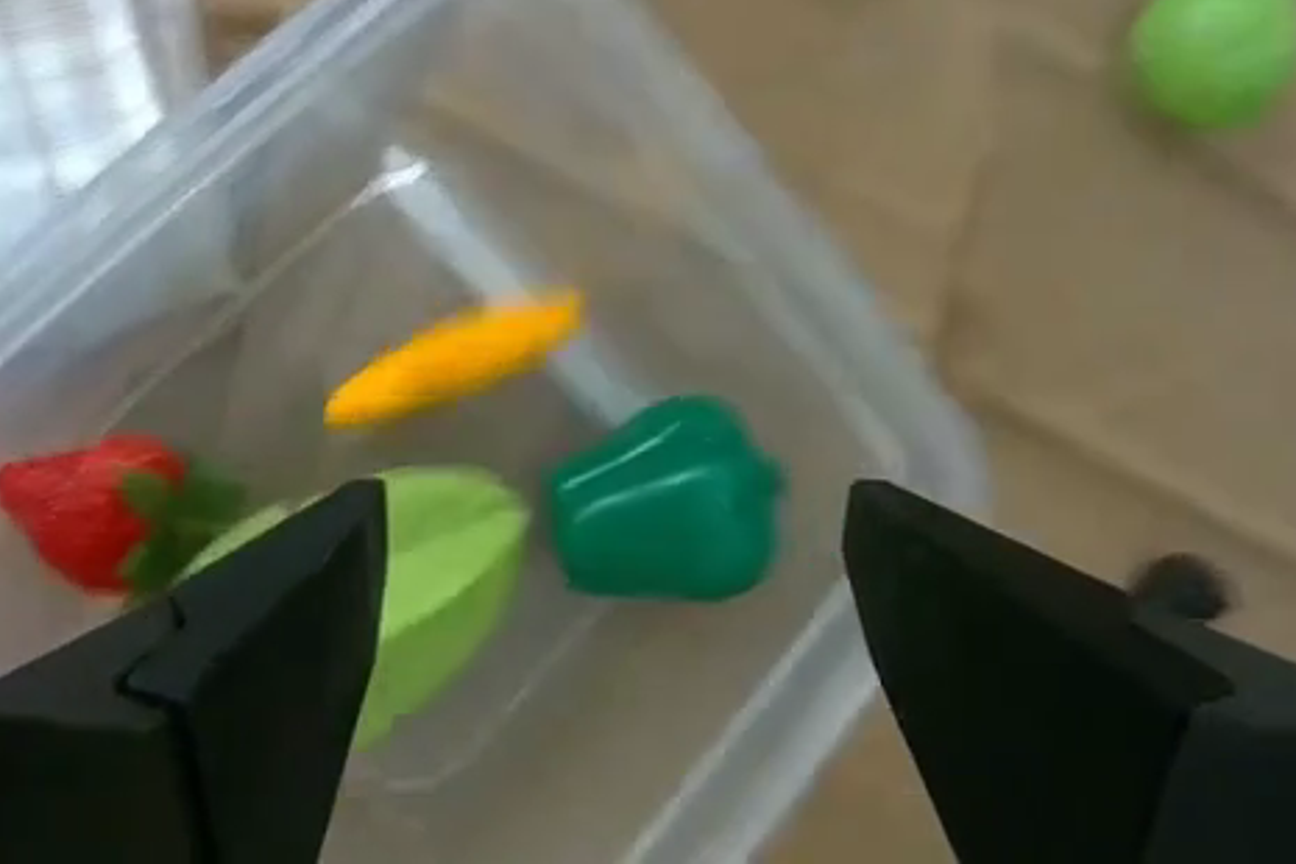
Q1. If the wrist camera rolled 180 degrees about its lens axis, on which side of the dark green pepper @ (664, 503) would the red strawberry @ (87, 500) appear, right or left?
a) right b) left
A1. a

Q2. To list the dark green pepper @ (664, 503) after the red strawberry @ (87, 500) when naming things across the image from one edge to the other, which edge, left or right, do you begin at?
a) left b) right
A2. a

